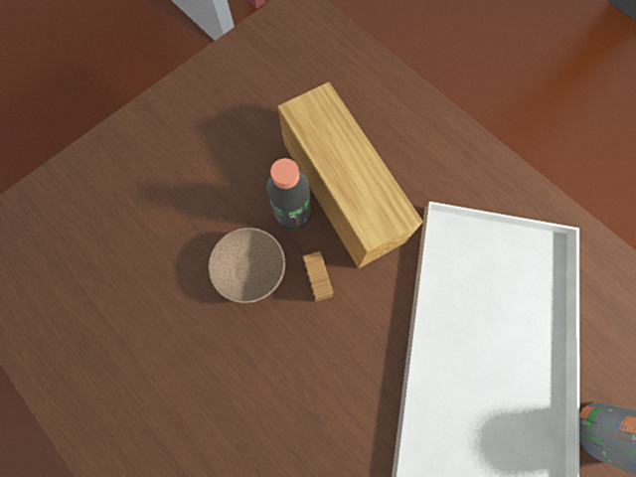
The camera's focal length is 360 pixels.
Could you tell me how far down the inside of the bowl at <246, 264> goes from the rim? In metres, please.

Roughly 0.037 m

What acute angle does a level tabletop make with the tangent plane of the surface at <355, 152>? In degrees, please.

Roughly 0°

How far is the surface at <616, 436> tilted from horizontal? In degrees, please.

Roughly 90°

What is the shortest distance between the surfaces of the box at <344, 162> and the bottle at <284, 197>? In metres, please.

Roughly 0.015 m

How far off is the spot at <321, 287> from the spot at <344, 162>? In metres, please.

Roughly 0.157 m

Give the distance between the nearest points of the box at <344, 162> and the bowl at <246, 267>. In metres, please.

Roughly 0.081 m

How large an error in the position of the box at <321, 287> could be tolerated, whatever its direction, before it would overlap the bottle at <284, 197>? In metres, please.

Roughly 0.049 m

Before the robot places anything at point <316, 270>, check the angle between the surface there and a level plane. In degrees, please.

Roughly 0°

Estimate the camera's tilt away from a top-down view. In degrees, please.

Roughly 16°

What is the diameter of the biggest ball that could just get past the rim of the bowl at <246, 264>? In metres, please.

Roughly 0.095 m

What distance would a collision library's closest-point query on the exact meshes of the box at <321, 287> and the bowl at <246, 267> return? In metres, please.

Roughly 0.024 m

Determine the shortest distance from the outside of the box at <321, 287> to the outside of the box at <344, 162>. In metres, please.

Roughly 0.039 m

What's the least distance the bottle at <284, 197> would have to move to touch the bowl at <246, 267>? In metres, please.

Roughly 0.026 m

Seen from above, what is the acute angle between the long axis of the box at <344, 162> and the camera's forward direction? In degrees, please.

Roughly 28°

